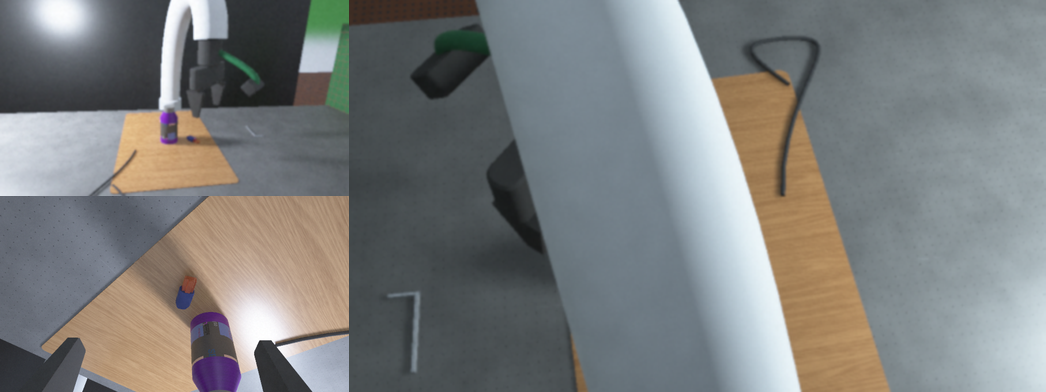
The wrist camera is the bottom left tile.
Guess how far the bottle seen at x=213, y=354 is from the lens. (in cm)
Close to 18.9 centimetres.
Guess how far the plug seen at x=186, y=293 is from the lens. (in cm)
Close to 19.8 centimetres.
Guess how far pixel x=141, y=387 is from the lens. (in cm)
Close to 36.7 centimetres.
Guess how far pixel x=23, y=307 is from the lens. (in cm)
Close to 23.9 centimetres.
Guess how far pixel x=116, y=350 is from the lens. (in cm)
Close to 29.1 centimetres.
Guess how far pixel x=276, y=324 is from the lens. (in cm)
Close to 24.2 centimetres.
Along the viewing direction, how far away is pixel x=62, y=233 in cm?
That's 17.6 centimetres.
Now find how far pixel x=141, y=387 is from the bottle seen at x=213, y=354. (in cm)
roughly 23.6 centimetres
